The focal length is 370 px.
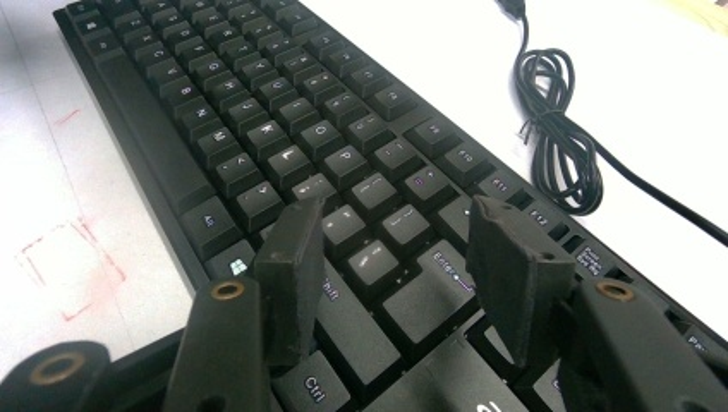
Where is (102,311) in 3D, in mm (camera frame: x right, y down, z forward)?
(-97, 40, 138)

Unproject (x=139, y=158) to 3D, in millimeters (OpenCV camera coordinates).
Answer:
(-97, -20, 162)

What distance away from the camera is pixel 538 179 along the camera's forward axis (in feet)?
0.57

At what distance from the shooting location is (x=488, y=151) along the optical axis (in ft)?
0.52

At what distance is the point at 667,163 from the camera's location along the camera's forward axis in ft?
0.62

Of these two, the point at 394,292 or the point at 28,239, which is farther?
the point at 28,239

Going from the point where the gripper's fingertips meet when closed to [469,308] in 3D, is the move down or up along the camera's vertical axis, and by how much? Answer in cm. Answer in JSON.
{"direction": "down", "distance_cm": 2.7}

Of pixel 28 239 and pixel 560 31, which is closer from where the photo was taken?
pixel 28 239

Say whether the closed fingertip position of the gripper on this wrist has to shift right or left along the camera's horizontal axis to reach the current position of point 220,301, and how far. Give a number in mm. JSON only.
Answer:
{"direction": "left", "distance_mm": 34}

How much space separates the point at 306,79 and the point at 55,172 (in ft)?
0.41

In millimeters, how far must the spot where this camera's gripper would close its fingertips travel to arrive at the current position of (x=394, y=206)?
33

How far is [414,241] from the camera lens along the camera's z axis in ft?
0.44

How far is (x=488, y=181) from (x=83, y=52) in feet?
0.74

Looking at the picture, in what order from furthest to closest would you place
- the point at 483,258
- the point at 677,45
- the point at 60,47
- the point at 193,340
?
the point at 677,45 → the point at 60,47 → the point at 483,258 → the point at 193,340

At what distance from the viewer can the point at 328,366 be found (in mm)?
111

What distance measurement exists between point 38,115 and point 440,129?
20.8 centimetres

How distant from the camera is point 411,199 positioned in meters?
0.15

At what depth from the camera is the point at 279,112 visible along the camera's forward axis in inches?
6.72

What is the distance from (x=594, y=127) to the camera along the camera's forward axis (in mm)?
201

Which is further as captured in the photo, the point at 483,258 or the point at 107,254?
the point at 107,254

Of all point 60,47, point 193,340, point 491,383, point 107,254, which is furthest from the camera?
point 60,47

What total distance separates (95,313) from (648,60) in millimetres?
329

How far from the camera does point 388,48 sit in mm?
235

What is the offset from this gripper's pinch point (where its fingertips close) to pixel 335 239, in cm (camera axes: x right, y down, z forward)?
(-1.9, 0.6, 2.1)

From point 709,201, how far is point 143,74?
286mm

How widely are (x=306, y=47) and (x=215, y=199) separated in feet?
0.35

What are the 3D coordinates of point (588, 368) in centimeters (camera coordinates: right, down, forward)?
(3.8, 2.8, 6.2)
